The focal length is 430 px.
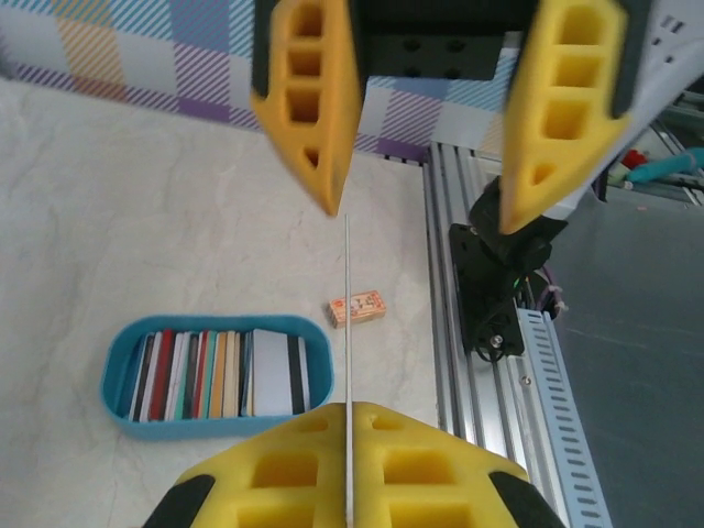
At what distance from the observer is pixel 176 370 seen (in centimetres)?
37.5

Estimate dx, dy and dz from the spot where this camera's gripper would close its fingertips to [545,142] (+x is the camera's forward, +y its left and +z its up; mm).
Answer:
(17, -50, 67)

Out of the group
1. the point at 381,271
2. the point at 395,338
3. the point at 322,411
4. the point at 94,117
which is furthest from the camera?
the point at 94,117

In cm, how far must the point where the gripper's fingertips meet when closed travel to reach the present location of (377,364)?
36.2

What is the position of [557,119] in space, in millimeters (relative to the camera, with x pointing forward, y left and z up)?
(114, -56, 39)

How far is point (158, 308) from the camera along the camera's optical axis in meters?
0.442

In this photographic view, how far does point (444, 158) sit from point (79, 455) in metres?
0.636

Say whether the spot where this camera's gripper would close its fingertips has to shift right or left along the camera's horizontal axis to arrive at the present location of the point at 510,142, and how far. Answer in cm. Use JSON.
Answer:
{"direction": "right", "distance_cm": 4.5}

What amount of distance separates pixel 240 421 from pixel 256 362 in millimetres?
59

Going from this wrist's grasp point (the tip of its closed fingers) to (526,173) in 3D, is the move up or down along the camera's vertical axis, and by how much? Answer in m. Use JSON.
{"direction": "up", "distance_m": 0.059}

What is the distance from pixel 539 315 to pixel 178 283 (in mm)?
429

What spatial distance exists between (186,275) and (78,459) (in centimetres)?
20.1

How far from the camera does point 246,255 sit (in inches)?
20.07

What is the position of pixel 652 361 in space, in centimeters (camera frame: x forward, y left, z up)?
(51.7, -37.2, -11.6)

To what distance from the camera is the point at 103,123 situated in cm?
62.2

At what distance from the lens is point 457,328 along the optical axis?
49.7cm

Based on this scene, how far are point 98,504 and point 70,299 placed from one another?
20.2cm

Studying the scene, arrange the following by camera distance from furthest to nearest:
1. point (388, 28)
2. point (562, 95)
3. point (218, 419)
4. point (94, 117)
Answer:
point (94, 117)
point (218, 419)
point (388, 28)
point (562, 95)

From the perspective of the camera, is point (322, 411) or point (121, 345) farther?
point (121, 345)

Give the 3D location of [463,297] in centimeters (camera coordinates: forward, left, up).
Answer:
(51.9, -14.2, -3.9)

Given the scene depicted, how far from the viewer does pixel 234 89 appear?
0.718 metres

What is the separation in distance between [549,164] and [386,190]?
0.538 metres

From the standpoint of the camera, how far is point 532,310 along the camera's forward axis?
21.00 inches

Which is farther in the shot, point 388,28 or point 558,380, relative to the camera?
point 558,380

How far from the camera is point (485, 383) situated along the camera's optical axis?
1.495ft

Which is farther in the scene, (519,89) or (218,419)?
(218,419)

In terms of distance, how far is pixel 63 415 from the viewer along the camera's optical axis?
1.175 ft
